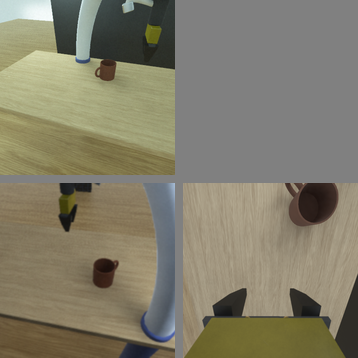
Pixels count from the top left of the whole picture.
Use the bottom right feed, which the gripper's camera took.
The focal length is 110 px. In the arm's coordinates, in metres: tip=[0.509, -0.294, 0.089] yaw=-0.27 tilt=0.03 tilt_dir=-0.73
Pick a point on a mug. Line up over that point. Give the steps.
Mug: pixel (312, 203)
Spot straight below the gripper: (268, 262)
Error right in the image ≈ 0.106 m
Error up in the image ≈ 0.148 m
Image right, in the arm's axes = (cos(yaw), sin(yaw)) = (cos(-0.27), sin(-0.27)) = (0.964, -0.267)
Image up, in the arm's axes = (-sin(yaw), cos(yaw)) = (0.267, 0.964)
Move = error right × image right + error up × image up = 0.106 × (0.964, -0.267) + 0.148 × (0.267, 0.964) = (0.142, 0.114) m
Goal = tip + move = (0.509, -0.294) + (0.142, 0.114) = (0.651, -0.180) m
Length of the move = √(0.142² + 0.114²) = 0.182 m
Lined up already (within 0.02 m)? 0.182 ≥ 0.02, so no
